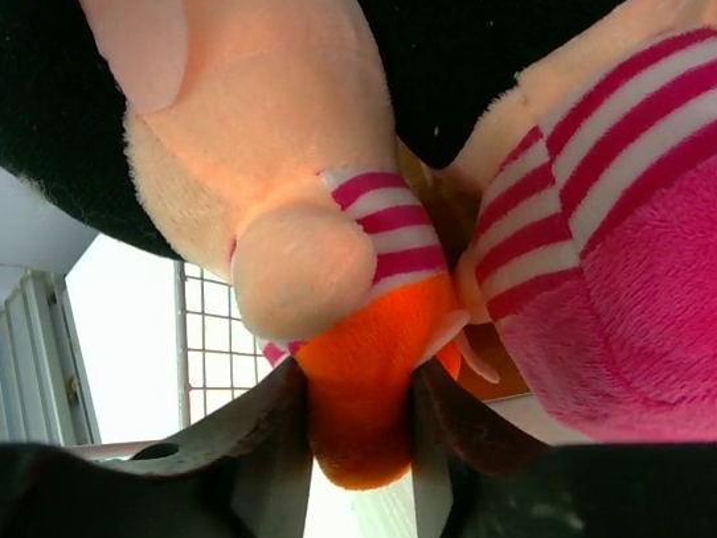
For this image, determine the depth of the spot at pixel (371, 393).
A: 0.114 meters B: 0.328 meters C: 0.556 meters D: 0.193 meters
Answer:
A
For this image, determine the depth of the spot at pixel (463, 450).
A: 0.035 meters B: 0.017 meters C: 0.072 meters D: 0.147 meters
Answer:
C
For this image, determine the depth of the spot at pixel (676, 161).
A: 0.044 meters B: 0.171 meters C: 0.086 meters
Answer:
C
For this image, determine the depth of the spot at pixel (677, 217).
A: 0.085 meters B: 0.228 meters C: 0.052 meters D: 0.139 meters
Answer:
A
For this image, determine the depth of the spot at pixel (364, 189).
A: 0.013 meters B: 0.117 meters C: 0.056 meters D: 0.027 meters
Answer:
B
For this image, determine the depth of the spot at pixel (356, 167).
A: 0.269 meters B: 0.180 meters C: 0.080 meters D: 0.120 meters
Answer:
D
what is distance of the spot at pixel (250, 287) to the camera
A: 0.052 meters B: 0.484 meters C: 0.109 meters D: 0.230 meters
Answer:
C
